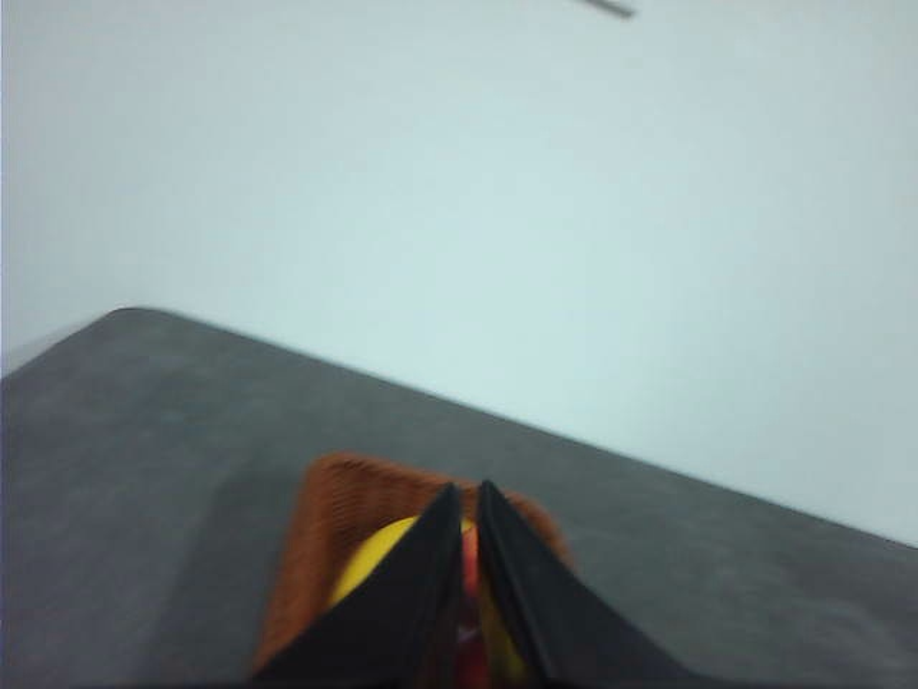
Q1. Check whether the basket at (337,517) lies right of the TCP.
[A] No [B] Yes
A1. A

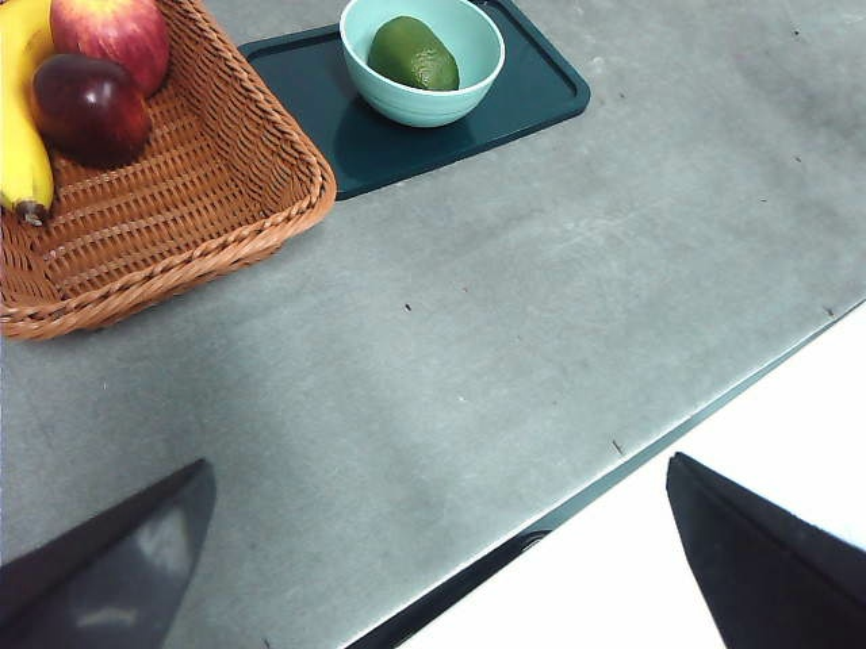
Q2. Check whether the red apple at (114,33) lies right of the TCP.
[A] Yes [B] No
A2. B

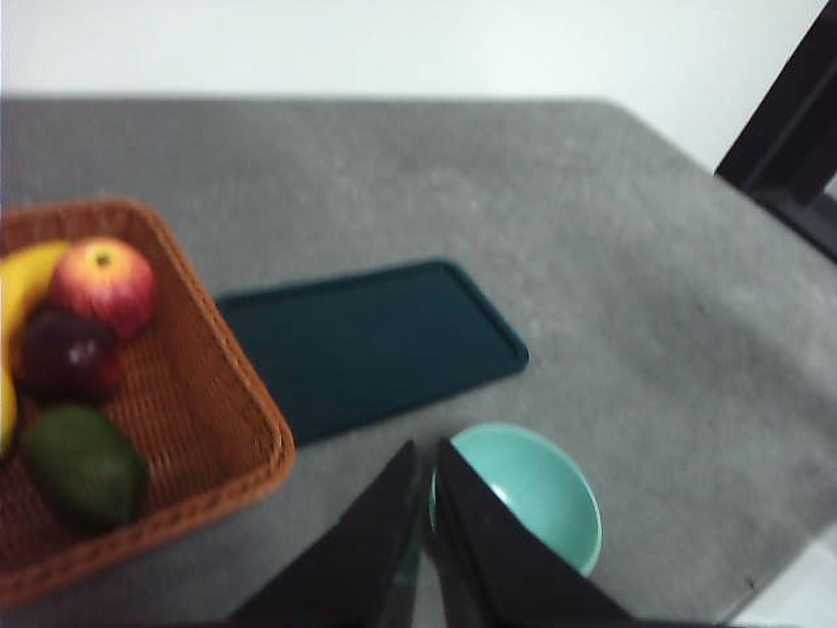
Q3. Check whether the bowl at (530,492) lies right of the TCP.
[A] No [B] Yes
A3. B

